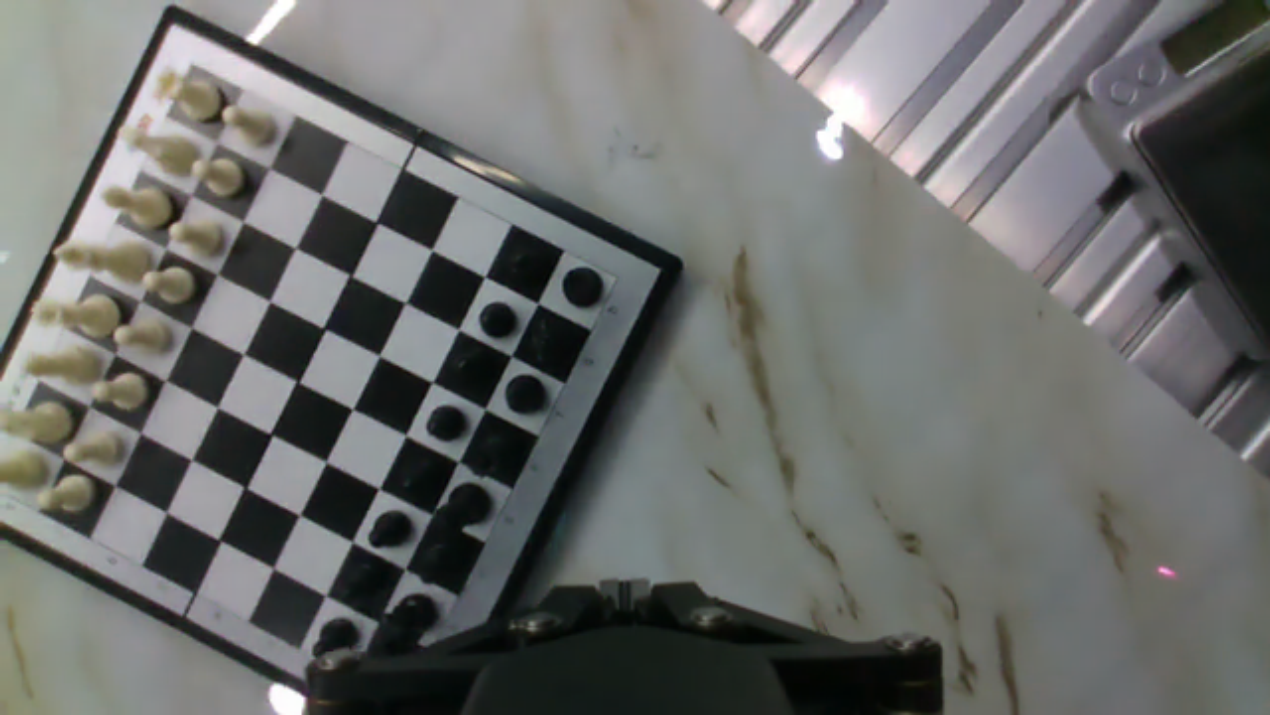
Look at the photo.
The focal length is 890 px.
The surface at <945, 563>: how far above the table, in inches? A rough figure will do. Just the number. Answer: 0
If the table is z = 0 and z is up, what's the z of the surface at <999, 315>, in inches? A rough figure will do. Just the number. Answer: 0
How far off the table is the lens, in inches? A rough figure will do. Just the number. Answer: 14
